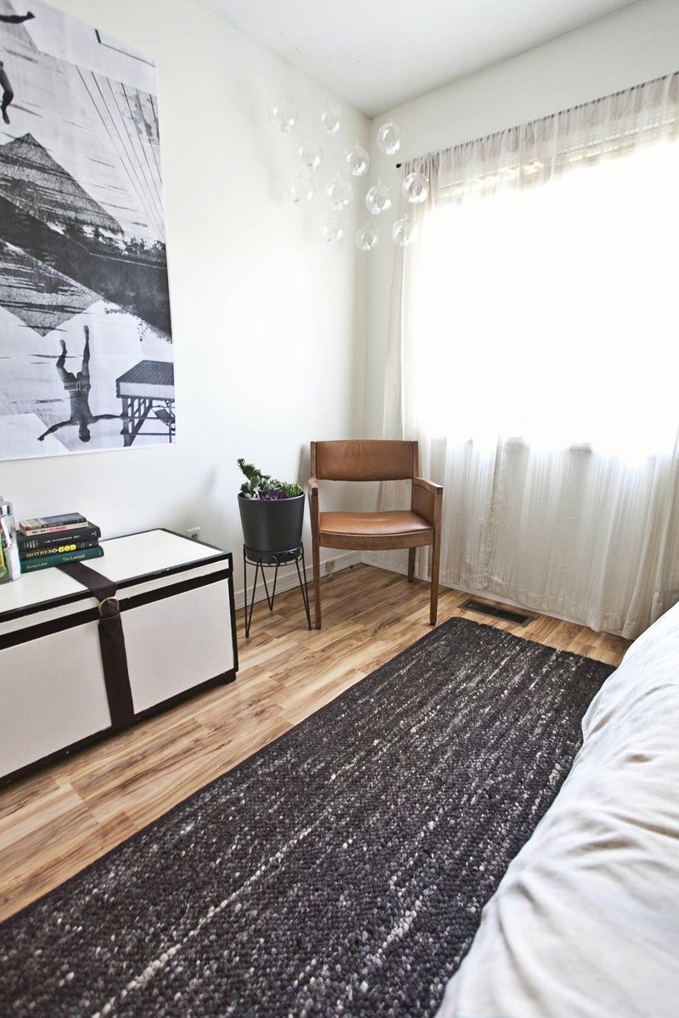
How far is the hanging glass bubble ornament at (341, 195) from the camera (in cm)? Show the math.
Endpoints: (338, 174), (338, 211)
Actual size ≈ 17.3 cm
Size in pixels = 211 − 174 = 37 px
Focal length ≈ 500 px
Depth = focal length × actual size ÷ size in pixels = 500 × 17.3 ÷ 37 = 233.8 cm
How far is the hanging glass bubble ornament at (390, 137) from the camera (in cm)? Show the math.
Endpoints: (388, 122), (388, 156)
Actual size ≈ 14.1 cm
Size in pixels = 156 − 122 = 34 px
Depth = focal length × actual size ÷ size in pixels = 500 × 14.1 ÷ 34 = 207.4 cm
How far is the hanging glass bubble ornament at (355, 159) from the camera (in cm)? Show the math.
Endpoints: (357, 144), (357, 177)
Actual size ≈ 14.5 cm
Size in pixels = 177 − 144 = 33 px
Depth = focal length × actual size ÷ size in pixels = 500 × 14.5 ÷ 33 = 219.7 cm
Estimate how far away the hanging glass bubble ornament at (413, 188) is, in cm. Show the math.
Endpoints: (415, 172), (415, 204)
Actual size ≈ 14.4 cm
Size in pixels = 204 − 172 = 32 px
Depth = focal length × actual size ÷ size in pixels = 500 × 14.4 ÷ 32 = 225.0 cm
